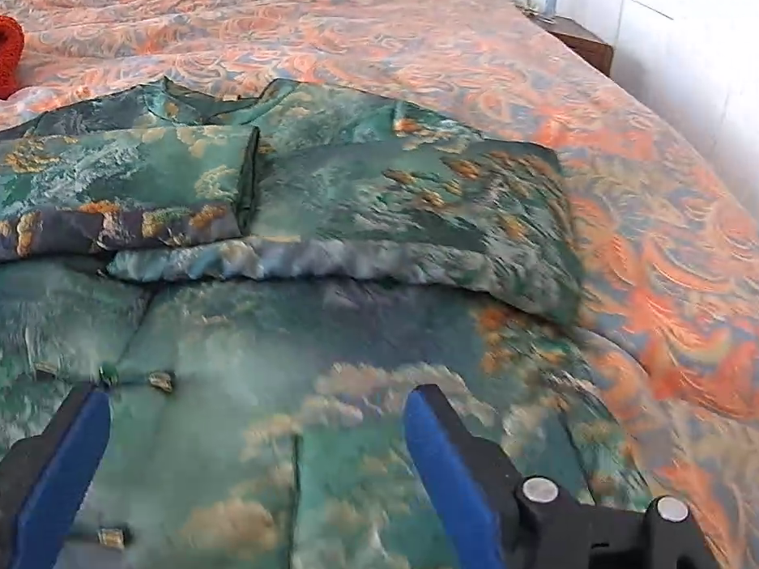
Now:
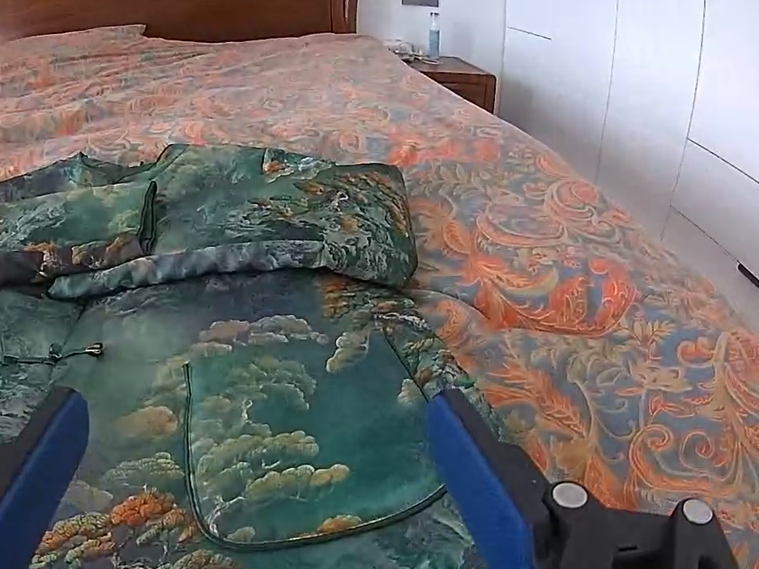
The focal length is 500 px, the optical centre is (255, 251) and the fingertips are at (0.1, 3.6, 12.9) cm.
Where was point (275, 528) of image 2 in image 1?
out of view
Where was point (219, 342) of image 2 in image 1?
[345, 402]
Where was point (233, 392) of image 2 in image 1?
[363, 496]
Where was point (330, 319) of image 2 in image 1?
[492, 377]
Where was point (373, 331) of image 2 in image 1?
[548, 407]
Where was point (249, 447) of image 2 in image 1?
out of view
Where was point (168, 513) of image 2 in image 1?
out of view
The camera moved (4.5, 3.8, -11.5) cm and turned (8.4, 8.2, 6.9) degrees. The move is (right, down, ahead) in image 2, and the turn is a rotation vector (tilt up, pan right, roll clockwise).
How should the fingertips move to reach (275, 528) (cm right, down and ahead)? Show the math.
Same point in image 1: out of view, so can't triangulate
Depth ≈ 20.7 cm
Right of the camera ≈ 0.9 cm
Down from the camera ≈ 12.9 cm
Offset = (right, down, depth) - fingertips = (0.9, 12.9, 20.7) - (0.1, 3.6, 12.9) = (0.8, 9.3, 7.8) cm
Between the fingers? no
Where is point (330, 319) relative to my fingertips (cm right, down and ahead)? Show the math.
Same point in image 1: (492, 377)
Lens distortion: too large to triangulate
Depth ≈ 35.0 cm
Right of the camera = (x - centre x) * depth / focal length = (330 - 255) * 35.0 / 500 = 5.2 cm
Down from the camera = (y - centre y) * depth / focal length = (319 - 251) * 35.0 / 500 = 4.8 cm
Offset = (right, down, depth) - fingertips = (5.2, 4.8, 35.0) - (0.1, 3.6, 12.9) = (5.1, 1.2, 22.1) cm
Between the fingers? no
